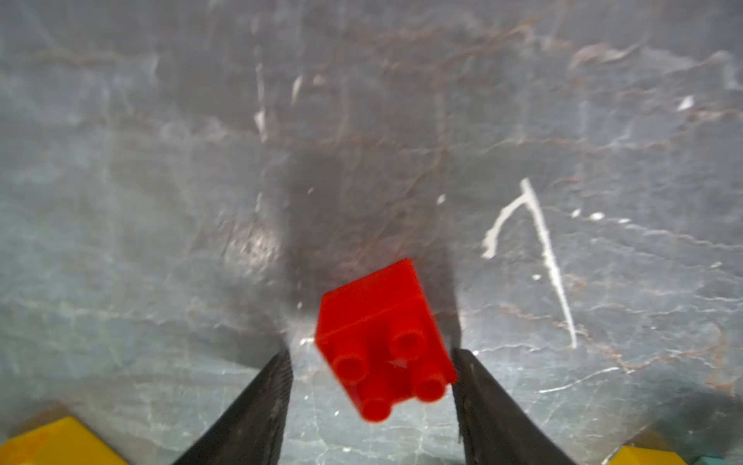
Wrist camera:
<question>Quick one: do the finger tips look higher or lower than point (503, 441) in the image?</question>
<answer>Higher.</answer>
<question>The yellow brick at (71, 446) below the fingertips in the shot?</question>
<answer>Yes.</answer>
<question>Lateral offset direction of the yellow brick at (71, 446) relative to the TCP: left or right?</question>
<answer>Left.</answer>
